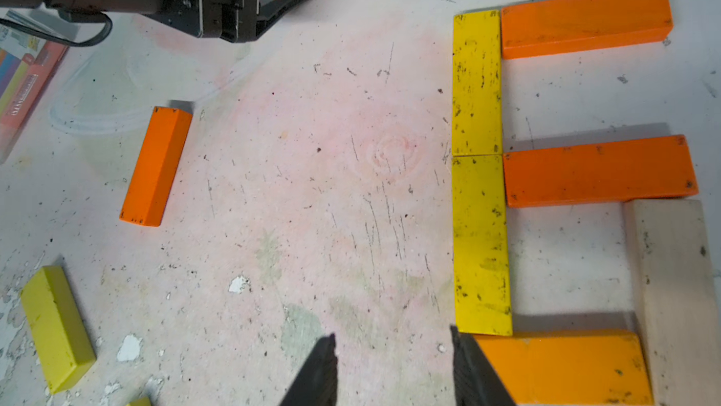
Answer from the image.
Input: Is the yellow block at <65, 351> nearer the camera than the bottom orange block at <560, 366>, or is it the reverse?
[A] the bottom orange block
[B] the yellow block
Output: [A]
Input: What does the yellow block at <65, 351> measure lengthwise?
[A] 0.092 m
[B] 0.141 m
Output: [A]
